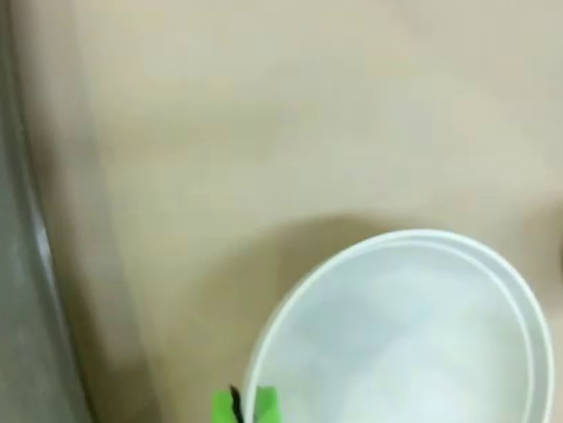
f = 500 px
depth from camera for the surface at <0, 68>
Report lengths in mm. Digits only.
156

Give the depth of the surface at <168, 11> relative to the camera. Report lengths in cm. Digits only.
17.2

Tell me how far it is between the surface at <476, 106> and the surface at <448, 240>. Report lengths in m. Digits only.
0.086

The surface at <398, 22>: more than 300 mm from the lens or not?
No

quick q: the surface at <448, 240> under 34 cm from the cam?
Yes

